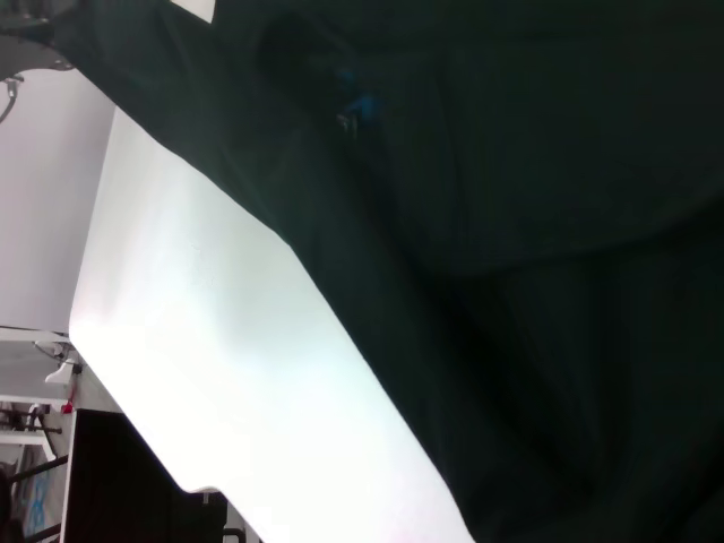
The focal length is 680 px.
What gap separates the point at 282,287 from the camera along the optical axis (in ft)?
1.339

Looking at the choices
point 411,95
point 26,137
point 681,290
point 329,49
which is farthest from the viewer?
point 26,137

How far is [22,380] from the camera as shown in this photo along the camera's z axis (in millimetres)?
3401

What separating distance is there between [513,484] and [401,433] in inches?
2.60

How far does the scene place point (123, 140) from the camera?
2.426ft

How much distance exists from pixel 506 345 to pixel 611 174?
72 mm

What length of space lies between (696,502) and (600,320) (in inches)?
2.44

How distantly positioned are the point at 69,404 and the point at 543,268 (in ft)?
11.896

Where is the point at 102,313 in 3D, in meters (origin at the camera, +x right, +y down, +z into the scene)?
(-0.268, 0.041, 0.695)

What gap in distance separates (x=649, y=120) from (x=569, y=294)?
0.207 feet

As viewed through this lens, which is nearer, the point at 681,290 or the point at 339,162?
the point at 681,290

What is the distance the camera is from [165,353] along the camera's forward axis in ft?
1.762

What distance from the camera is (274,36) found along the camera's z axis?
447mm

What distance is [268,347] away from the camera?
1.339ft

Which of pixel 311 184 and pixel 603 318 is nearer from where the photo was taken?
pixel 603 318

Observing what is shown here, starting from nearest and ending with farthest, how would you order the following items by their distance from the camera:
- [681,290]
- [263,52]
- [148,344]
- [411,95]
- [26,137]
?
[681,290] → [411,95] → [263,52] → [148,344] → [26,137]

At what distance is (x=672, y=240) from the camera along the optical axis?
21.7cm

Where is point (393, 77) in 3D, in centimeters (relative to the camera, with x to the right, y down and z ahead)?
(1.2, -9.5, 33.5)

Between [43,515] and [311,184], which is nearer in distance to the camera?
[311,184]

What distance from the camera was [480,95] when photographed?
0.939ft

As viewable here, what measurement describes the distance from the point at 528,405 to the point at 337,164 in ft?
0.525

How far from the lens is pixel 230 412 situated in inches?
17.02

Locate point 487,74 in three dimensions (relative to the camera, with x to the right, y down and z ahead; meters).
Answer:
(0.049, -0.082, 0.285)
